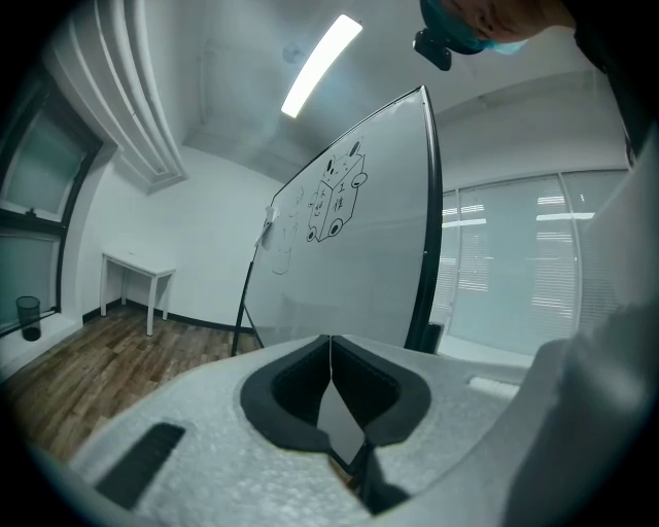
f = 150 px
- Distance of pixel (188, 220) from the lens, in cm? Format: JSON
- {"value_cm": 170.8}
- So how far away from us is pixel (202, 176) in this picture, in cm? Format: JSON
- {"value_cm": 174.4}
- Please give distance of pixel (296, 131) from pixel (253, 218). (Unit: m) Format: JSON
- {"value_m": 1.752}
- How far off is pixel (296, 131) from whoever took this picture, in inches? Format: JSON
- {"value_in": 88.7}
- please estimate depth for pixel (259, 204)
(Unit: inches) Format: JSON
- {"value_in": 87.5}
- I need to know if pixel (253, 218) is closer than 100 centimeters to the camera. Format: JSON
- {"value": false}
